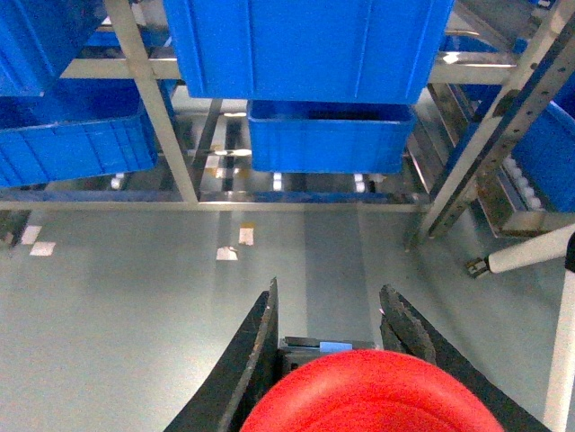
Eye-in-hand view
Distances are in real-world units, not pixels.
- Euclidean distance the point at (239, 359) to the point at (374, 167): 0.980 m
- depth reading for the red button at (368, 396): 0.058 m
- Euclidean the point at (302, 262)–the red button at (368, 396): 1.105 m
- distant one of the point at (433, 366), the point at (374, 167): the point at (374, 167)
